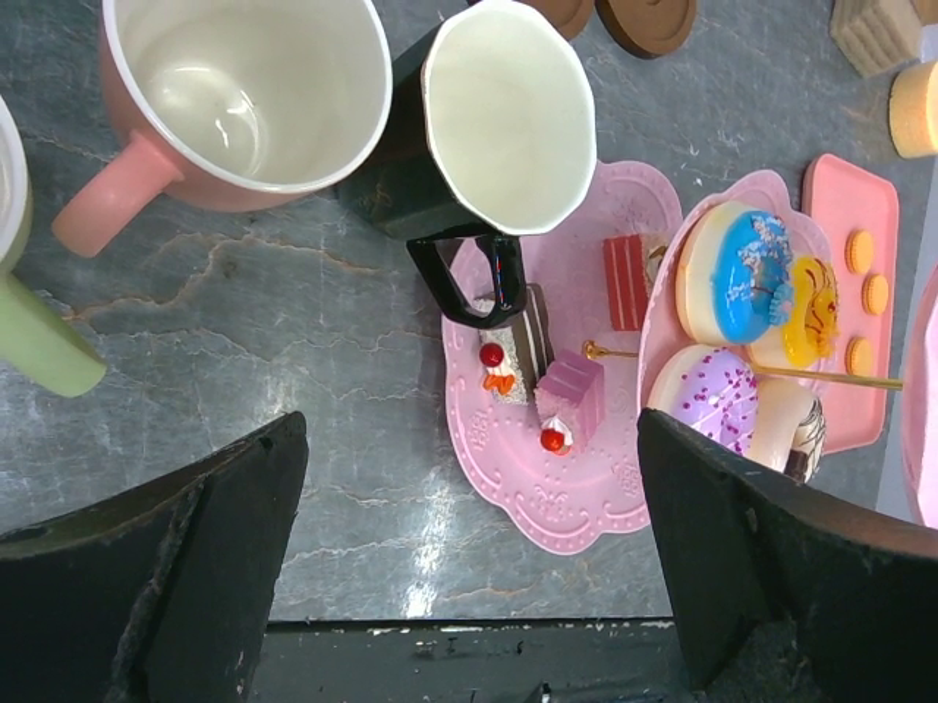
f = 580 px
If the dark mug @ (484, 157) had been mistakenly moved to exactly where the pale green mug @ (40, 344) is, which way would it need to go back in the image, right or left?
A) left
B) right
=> B
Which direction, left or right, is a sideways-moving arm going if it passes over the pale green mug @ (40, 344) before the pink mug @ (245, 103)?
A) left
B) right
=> B
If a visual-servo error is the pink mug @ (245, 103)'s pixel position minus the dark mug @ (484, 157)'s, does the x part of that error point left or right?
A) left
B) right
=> A
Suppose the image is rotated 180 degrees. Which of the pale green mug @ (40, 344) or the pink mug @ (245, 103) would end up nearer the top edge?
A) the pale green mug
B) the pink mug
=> A
